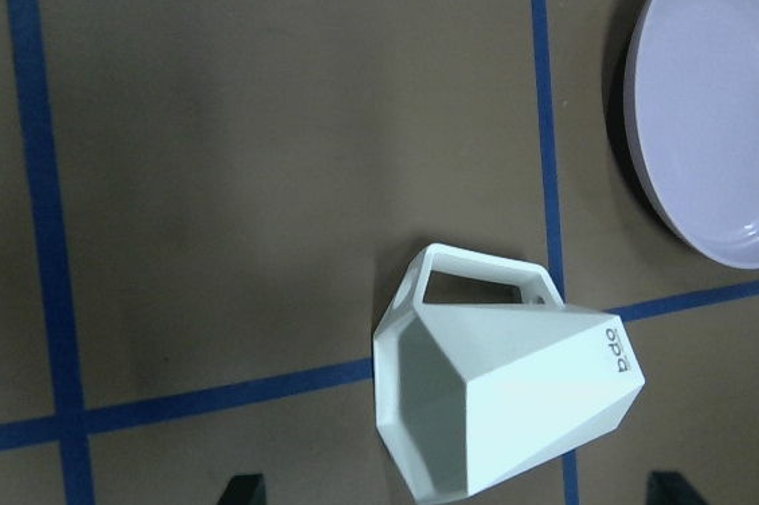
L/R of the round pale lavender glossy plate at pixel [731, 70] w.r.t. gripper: right
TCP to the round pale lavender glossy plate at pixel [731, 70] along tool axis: 0.250 m
